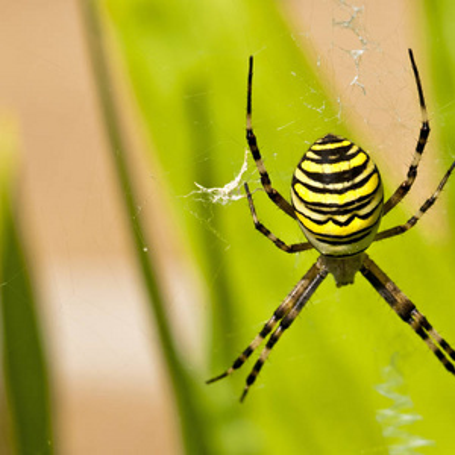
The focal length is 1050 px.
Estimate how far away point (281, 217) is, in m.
0.13
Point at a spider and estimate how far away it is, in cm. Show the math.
Pixel: (340, 231)
Edge pixels: (246, 395), (252, 58)
Size in pixels = √((252 - 246)² + (395 - 58)²) = 337 px
Physical size ≈ 3.8 cm
Distance from the camera = focal length × physical size / size in pixels = 1050 × 3.8 / 337 = 11.8 cm
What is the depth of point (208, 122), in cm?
11.0
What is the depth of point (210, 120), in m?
0.11
